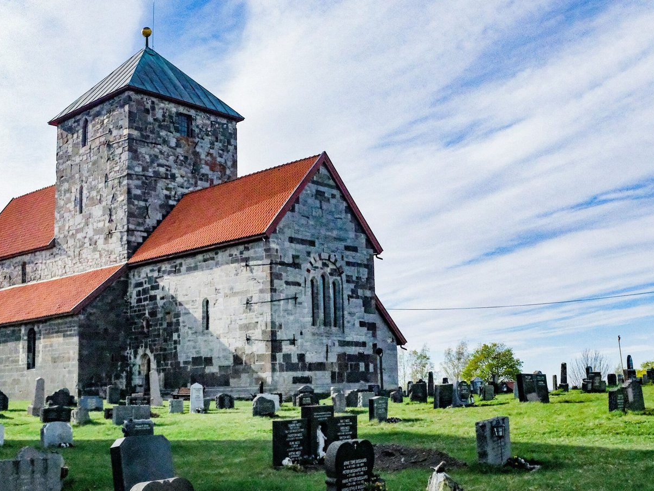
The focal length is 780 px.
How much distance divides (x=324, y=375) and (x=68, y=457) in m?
13.6

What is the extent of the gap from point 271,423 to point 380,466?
6.88 metres

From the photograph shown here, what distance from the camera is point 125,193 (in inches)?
1331

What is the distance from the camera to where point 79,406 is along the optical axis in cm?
2305

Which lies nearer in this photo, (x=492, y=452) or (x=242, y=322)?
(x=492, y=452)

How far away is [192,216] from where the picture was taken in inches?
1269

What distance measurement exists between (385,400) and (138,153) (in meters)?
19.1

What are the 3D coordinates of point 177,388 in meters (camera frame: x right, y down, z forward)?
(-5.57, 5.33, 29.16)

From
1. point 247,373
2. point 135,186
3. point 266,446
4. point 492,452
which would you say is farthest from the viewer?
point 135,186

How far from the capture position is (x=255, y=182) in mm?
31231

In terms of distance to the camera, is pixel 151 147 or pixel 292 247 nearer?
pixel 292 247

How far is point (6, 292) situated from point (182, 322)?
14128 millimetres

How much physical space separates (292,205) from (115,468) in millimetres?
18090

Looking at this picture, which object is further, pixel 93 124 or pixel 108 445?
pixel 93 124

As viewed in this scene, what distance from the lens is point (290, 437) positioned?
13964mm

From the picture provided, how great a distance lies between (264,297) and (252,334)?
1.37m

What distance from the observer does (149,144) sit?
113 feet

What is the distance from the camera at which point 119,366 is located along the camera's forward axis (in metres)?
31.1

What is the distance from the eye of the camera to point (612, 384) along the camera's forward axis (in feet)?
108

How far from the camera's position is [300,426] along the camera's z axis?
1417cm

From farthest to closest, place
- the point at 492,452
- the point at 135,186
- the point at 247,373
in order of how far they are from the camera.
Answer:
1. the point at 135,186
2. the point at 247,373
3. the point at 492,452

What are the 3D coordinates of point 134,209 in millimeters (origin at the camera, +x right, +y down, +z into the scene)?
(-8342, -1545, 33785)

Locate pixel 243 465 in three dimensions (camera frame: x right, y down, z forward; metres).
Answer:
(-1.49, 3.94, 14.01)
